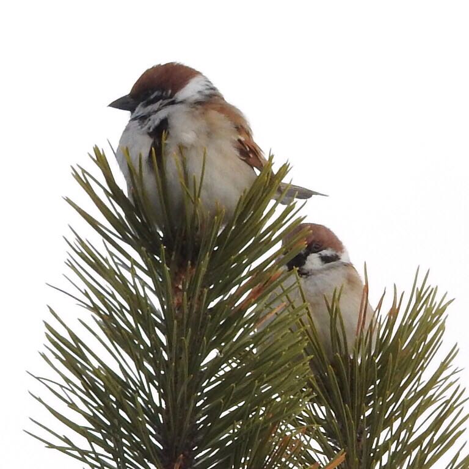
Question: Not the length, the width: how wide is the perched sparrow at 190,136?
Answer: Approx. 52 mm

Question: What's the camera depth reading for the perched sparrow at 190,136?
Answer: Approx. 419 mm

